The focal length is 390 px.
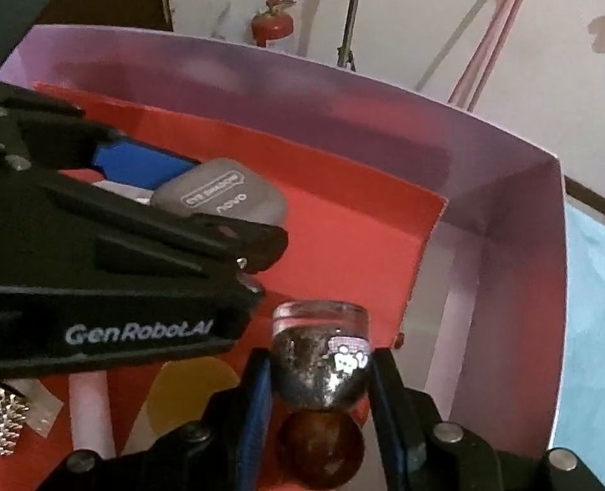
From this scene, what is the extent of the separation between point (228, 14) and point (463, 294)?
1.282 meters

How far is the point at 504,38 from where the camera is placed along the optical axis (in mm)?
817

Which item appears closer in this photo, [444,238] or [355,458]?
[355,458]

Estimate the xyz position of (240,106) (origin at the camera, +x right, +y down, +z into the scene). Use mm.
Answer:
(-29, -65, 171)

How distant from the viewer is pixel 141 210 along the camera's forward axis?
84mm

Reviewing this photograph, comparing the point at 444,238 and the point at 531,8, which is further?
the point at 531,8

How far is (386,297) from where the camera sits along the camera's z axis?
0.164 meters

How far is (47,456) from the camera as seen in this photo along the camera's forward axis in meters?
0.123

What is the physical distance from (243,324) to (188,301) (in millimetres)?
21

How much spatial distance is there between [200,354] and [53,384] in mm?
111

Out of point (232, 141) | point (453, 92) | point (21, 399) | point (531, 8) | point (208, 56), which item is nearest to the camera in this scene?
point (21, 399)

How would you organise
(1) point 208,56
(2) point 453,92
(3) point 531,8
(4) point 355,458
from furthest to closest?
(2) point 453,92 > (3) point 531,8 > (1) point 208,56 > (4) point 355,458

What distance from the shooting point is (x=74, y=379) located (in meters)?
0.129

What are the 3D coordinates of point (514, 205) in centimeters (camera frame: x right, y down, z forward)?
(9.3, -1.9, 15.2)

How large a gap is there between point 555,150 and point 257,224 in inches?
50.13

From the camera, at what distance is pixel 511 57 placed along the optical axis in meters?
0.880

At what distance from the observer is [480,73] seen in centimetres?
94.7

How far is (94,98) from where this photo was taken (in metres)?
0.186

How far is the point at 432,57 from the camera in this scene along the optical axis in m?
0.998

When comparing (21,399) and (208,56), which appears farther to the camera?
(208,56)

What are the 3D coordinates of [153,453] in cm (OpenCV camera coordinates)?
(-3.1, 4.2, 6.8)

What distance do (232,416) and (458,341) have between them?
11.4 centimetres

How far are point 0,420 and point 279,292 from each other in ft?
0.442
